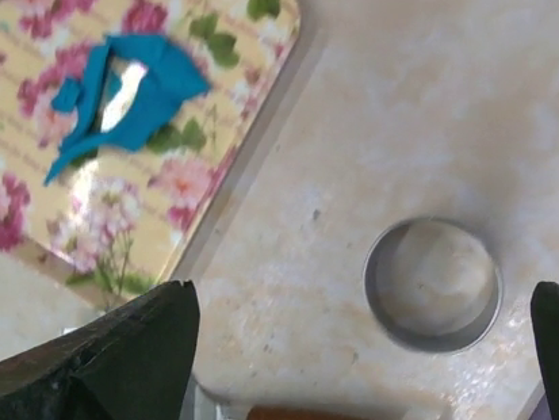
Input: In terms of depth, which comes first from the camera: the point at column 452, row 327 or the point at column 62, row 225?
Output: the point at column 452, row 327
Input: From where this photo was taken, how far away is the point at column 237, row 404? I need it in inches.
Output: about 13.8 in
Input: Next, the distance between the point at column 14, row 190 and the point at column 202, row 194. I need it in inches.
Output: about 4.8 in
